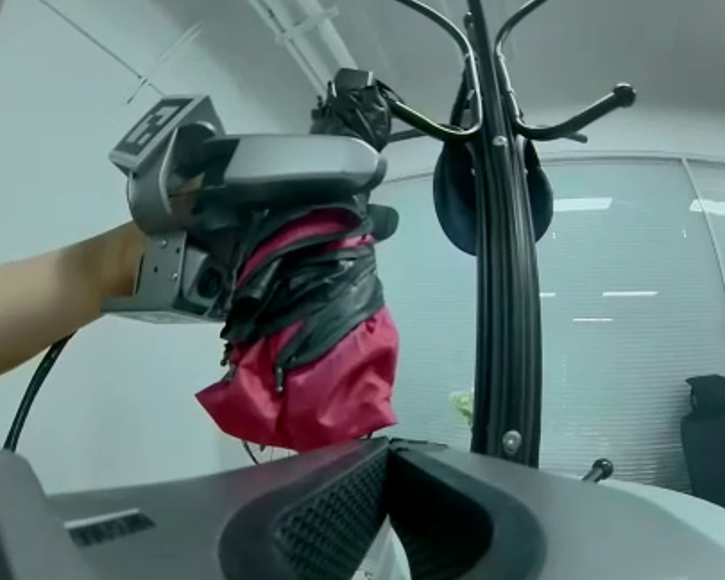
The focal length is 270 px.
The camera is separated from the point at column 183, row 170 by 5.7 inches.
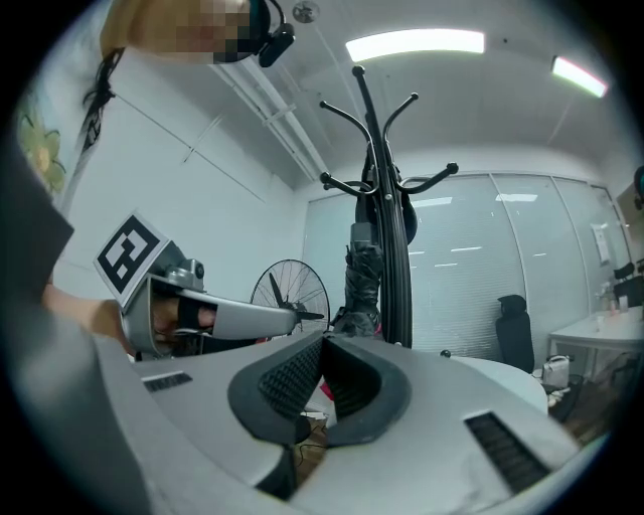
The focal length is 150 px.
The camera is separated from the point at column 311, row 178 by 79.7 inches.
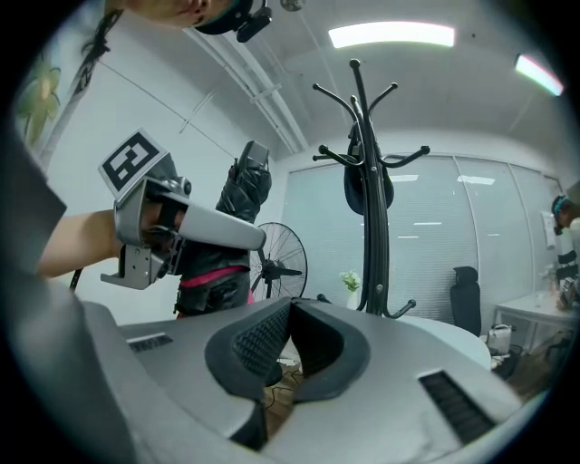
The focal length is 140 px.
The camera is separated from the point at column 273, row 277 by 42.1 inches.
